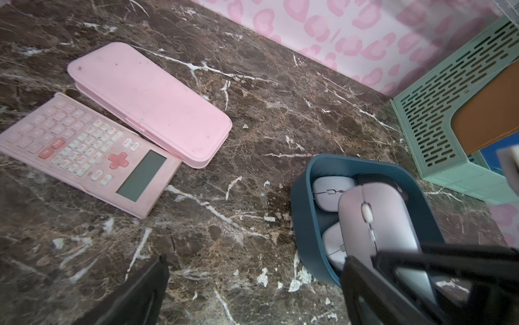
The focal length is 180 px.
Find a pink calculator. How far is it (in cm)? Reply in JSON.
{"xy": [84, 152], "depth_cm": 20.0}
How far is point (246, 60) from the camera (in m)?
0.40
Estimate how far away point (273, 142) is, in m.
0.33
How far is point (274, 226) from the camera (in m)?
0.26
